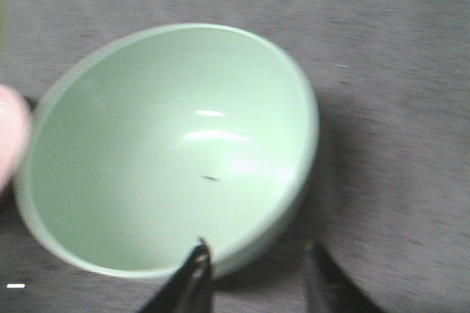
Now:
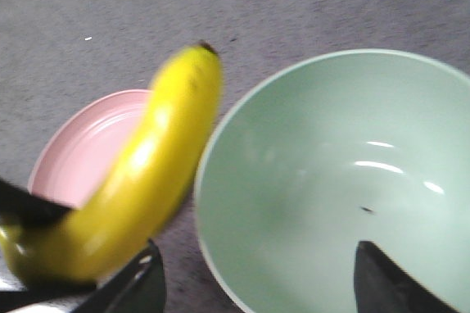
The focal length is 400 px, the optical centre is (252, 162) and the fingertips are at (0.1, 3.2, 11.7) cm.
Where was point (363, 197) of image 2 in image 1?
[206, 167]
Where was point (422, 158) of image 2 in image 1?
[250, 123]
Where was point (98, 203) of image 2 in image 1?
out of view
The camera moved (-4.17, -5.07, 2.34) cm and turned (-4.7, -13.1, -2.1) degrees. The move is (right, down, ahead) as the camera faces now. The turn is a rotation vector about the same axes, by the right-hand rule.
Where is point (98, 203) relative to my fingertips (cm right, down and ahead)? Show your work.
In image 1: out of view, so can't triangulate
Depth by eye: about 21.3 cm
Right of the camera = (x - centre x) * depth / focal length = (98 - 252) * 21.3 / 400 = -8.2 cm
Down from the camera = (y - centre y) * depth / focal length = (203 - 162) * 21.3 / 400 = 2.2 cm
Offset = (right, down, depth) - fingertips = (-8.2, 2.2, 21.3) - (0.1, 3.2, 11.7) = (-8.3, -1.0, 9.6) cm
Between the fingers? no
